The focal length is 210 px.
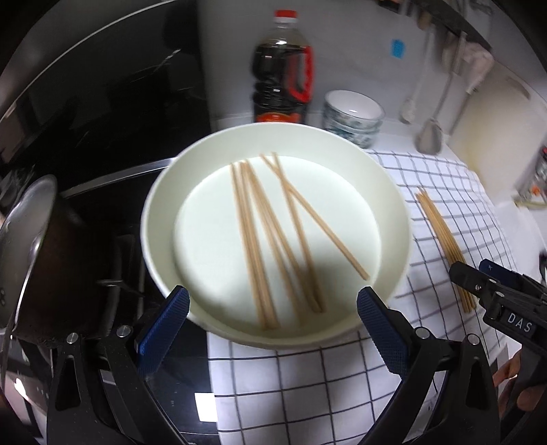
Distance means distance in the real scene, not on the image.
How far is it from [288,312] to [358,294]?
0.336 ft

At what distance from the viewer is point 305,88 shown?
0.880 feet

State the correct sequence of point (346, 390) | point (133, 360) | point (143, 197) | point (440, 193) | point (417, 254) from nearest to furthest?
point (133, 360), point (346, 390), point (417, 254), point (143, 197), point (440, 193)

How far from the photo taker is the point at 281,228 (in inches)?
9.70

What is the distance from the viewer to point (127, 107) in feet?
0.78

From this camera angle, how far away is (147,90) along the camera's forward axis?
0.744 feet

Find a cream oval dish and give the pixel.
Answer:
(160, 208)

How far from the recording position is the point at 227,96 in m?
0.34

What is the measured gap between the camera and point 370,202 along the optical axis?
268mm

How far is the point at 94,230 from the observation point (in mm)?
212

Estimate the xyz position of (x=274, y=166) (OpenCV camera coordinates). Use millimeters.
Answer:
(0, -94, 305)

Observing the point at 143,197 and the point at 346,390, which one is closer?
the point at 346,390

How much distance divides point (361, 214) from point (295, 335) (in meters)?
0.18

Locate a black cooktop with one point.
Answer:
(102, 113)

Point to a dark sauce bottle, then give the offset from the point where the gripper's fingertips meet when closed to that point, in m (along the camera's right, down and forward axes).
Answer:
[282,75], offset (0.012, -0.259, 0.117)

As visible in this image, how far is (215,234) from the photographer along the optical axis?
0.785ft

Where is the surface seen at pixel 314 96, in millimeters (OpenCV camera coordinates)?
(84, -277, 369)

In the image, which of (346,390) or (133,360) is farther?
(346,390)

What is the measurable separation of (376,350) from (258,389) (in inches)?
5.28

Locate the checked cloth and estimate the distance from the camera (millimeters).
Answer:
(342, 376), 172 millimeters

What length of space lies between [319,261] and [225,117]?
0.34 m
